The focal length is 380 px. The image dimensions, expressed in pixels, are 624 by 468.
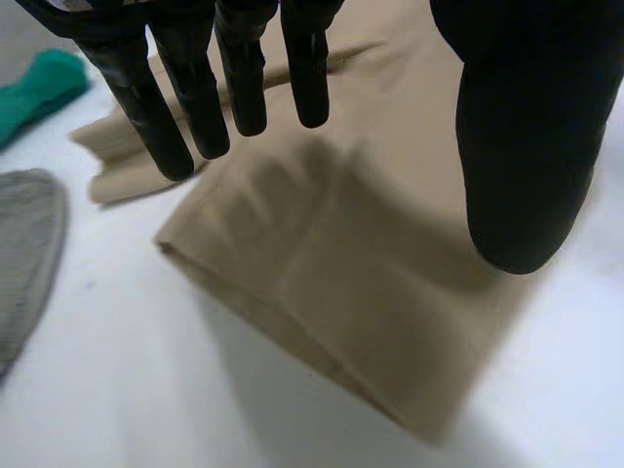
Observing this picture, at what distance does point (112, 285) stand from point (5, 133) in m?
0.31

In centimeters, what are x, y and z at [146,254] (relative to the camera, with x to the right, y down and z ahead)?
(-10.0, 1.1, 22.9)

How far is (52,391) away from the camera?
7.32 inches

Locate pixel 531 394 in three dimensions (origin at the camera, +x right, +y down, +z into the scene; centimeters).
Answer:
(8.7, 6.3, 15.1)

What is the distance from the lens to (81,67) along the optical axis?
1.465 ft

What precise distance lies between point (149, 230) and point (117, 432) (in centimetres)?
11.7

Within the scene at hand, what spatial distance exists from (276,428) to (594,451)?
11.9 cm

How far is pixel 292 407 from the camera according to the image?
0.16m

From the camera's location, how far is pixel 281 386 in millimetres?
170

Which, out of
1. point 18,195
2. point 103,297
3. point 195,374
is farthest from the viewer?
point 18,195

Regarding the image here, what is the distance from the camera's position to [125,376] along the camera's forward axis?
0.18 metres

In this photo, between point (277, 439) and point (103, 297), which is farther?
point (103, 297)

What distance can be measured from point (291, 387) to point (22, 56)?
72.5 cm

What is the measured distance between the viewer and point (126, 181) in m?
0.28

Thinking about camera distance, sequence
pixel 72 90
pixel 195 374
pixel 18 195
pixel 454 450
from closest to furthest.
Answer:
1. pixel 454 450
2. pixel 195 374
3. pixel 18 195
4. pixel 72 90

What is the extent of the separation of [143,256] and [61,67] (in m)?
0.34

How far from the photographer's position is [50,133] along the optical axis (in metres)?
0.40

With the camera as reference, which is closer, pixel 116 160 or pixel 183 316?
pixel 183 316

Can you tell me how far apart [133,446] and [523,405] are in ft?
0.54

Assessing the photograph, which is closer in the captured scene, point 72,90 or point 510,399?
point 510,399

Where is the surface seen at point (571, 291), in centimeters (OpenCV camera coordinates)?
(11.8, 2.4, 17.2)

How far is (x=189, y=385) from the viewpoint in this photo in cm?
17.6

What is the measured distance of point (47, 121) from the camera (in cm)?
42.6
